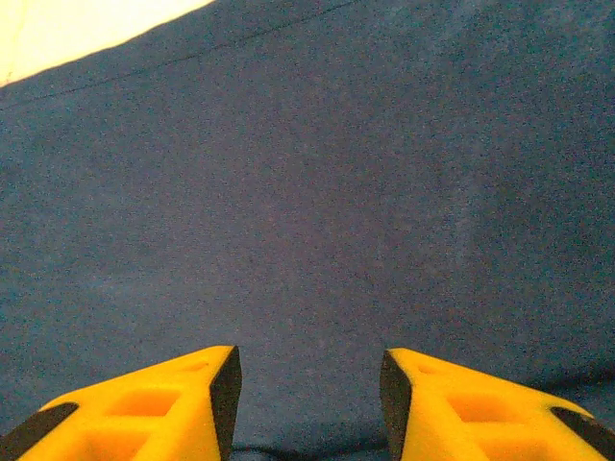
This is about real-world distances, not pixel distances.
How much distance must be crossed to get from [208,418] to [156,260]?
0.12 m

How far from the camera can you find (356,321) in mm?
148

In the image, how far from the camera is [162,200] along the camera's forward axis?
0.17 m

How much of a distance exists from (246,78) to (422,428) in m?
0.13

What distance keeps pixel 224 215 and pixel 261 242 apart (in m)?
0.02

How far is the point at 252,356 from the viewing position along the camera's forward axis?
16.9 centimetres

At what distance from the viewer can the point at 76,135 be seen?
7.29 inches

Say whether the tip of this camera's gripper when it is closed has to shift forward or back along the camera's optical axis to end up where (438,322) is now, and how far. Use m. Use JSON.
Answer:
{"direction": "forward", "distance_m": 0.042}

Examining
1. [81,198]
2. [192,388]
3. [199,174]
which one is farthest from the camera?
[81,198]

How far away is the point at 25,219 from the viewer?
21.0cm

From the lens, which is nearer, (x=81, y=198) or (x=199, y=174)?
(x=199, y=174)

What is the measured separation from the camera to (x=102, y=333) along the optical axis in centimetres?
20.3

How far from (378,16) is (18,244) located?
22.6 centimetres

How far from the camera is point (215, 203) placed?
0.16 metres

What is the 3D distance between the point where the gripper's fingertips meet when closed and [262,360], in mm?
80

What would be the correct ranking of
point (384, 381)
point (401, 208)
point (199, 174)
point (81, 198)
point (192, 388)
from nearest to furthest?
point (192, 388), point (384, 381), point (401, 208), point (199, 174), point (81, 198)

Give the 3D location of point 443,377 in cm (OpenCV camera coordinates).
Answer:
(2.7, 2.9, 7.3)

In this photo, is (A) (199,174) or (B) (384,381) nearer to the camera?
(B) (384,381)

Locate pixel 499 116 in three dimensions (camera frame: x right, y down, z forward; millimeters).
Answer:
(61, -36, 118)

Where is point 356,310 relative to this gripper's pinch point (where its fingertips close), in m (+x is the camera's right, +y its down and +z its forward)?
(0.019, -0.002, 0.053)

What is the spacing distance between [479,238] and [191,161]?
0.388 feet

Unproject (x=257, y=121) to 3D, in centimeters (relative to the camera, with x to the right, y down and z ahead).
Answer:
(-1.9, -4.3, 14.8)

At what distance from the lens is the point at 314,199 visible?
14.5 centimetres

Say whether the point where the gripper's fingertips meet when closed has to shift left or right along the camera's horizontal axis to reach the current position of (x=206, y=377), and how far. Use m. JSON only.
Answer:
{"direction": "left", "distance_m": 0.021}

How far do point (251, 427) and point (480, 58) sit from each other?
0.18m

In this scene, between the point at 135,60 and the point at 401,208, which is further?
the point at 135,60

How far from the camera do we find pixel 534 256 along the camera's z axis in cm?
12.1
